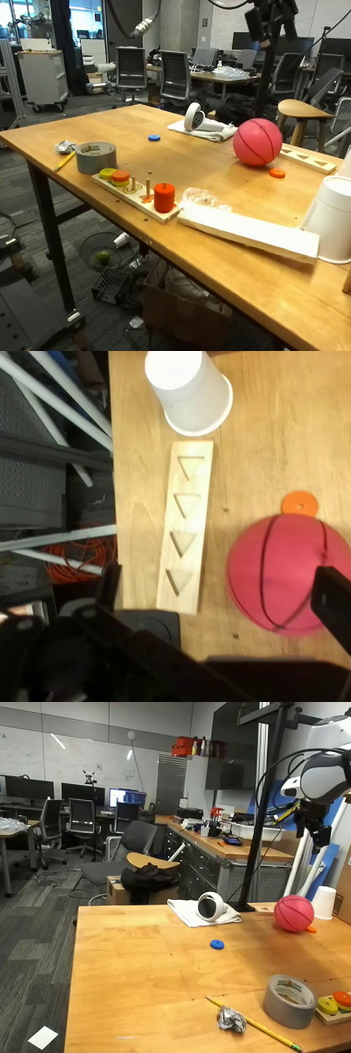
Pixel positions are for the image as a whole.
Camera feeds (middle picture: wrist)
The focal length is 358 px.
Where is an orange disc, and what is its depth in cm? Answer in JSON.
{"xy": [300, 502], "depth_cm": 39.7}
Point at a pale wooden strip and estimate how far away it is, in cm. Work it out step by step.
Pixel: (187, 523)
Edges: (176, 611), (193, 442)
Size in the image = √((193 − 176)² + (611 − 442)²) = 170 px
Physical size ≈ 21.0 cm
Distance from the camera = focal length × physical size / size in the image = 358 × 21.0 / 170 = 44.2 cm
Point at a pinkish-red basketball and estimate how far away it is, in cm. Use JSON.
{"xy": [291, 565], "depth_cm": 36.5}
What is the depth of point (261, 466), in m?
0.424
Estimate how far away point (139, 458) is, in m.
0.482
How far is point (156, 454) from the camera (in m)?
0.474
